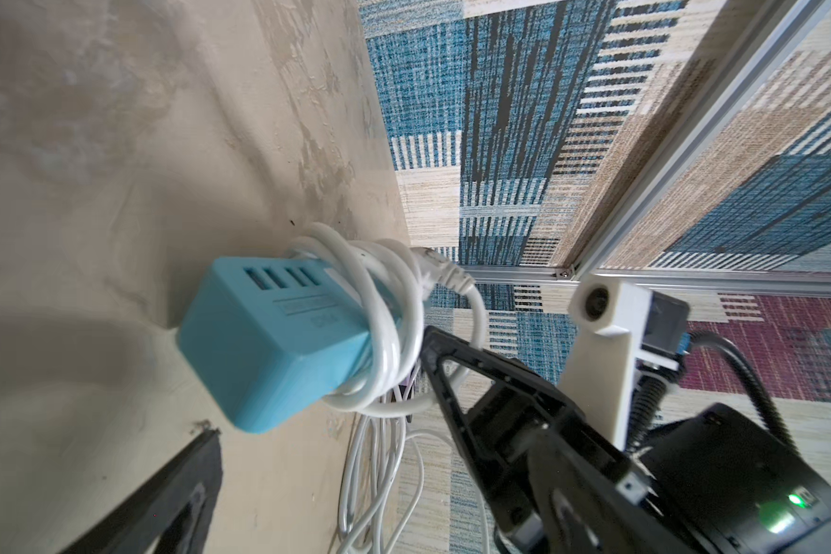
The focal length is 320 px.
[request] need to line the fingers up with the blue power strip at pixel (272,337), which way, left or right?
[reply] left
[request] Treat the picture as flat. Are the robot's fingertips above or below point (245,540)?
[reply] above
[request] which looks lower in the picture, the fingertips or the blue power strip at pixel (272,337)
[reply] the fingertips
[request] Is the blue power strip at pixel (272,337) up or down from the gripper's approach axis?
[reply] up
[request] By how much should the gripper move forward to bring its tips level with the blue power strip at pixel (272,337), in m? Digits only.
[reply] 0.009
